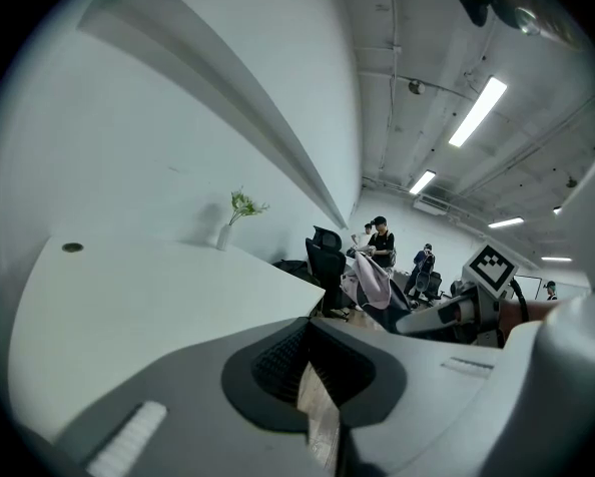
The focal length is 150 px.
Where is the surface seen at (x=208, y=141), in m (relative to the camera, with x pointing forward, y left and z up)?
(0.535, 0.378, 0.410)

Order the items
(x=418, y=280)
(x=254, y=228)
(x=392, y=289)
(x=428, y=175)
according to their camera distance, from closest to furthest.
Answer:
(x=392, y=289)
(x=254, y=228)
(x=428, y=175)
(x=418, y=280)

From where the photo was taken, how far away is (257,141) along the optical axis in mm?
765

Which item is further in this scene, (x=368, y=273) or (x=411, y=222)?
(x=411, y=222)

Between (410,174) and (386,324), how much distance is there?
4.550 metres

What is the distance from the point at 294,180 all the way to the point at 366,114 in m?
2.179

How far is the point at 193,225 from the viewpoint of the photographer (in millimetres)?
612

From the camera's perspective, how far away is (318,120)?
0.930m

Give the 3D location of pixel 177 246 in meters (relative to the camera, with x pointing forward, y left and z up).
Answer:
(0.520, 0.478, -0.027)

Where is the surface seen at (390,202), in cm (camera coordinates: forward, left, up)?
(447.6, -307.4, 121.2)

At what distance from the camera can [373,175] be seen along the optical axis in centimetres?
396.3

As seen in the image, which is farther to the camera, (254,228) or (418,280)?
(418,280)

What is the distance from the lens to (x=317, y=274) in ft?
4.722

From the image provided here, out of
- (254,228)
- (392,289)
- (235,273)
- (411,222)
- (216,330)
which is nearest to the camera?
(392,289)

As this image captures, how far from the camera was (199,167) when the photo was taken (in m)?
0.550

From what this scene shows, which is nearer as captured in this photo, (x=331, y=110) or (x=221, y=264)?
(x=221, y=264)

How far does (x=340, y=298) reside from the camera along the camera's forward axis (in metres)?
1.260

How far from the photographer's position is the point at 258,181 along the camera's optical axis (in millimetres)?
894

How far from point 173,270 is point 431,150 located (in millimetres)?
3989

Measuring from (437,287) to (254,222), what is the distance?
5405mm

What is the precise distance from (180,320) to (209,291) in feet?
0.420

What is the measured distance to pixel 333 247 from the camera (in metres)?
1.203

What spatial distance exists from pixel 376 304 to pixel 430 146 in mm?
3663
